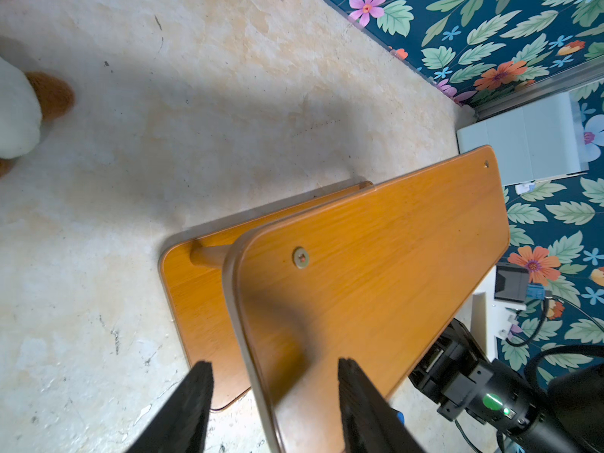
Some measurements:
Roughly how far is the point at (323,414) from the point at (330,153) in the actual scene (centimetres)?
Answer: 28.9 centimetres
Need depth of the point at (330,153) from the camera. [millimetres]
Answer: 340 millimetres
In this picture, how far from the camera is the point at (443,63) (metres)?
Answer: 0.555 metres
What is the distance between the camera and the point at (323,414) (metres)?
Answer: 0.100 metres
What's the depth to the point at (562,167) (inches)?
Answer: 19.4 inches
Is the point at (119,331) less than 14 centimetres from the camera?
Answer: no
